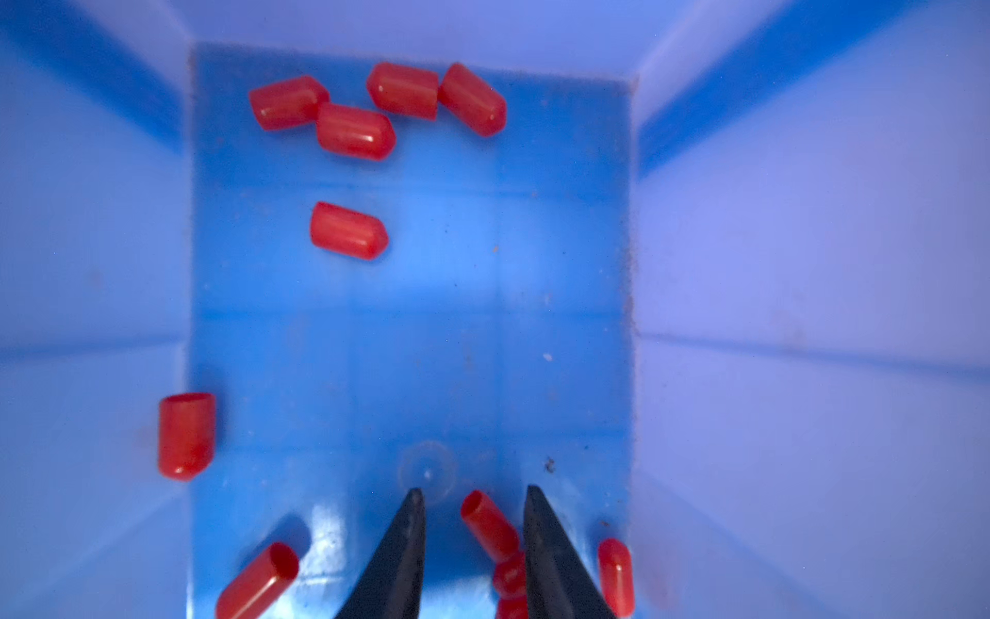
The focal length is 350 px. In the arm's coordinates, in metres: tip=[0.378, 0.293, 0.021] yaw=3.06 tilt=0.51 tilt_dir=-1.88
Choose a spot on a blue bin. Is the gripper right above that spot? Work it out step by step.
Blue bin: at (665, 314)
Spot straight below the gripper: (480, 501)
Error right in the picture: about 0.048 m
Error up in the picture: about 0.049 m
Picture right, in the arm's axes = (cos(yaw), sin(yaw)) = (cos(3.06), sin(3.06)) = (-0.997, 0.082)
Picture up, in the arm's axes = (-sin(yaw), cos(yaw)) = (-0.082, -0.997)
Move = error right * picture right + error up * picture up = 0.048 * (-0.997, 0.082) + 0.049 * (-0.082, -0.997) = (-0.052, -0.045) m
Goal = tip + move = (0.378, 0.293) + (-0.052, -0.045) = (0.326, 0.248) m
Distance to move = sqrt((-0.052)^2 + (-0.045)^2) = 0.069 m
Lined up (within 0.02 m)? 0.069 >= 0.02, so no
